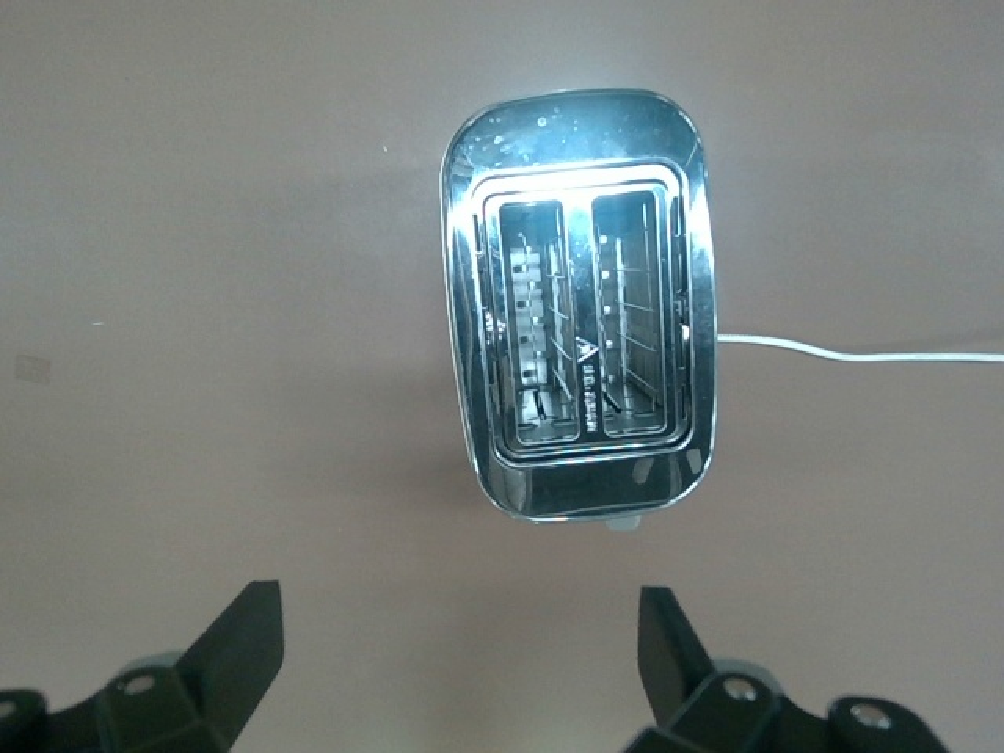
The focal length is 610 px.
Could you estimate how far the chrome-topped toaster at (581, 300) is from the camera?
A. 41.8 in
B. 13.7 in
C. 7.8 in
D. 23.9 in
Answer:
B
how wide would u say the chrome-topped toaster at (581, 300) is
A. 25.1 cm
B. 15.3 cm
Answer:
B
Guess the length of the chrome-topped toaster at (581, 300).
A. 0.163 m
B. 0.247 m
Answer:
B
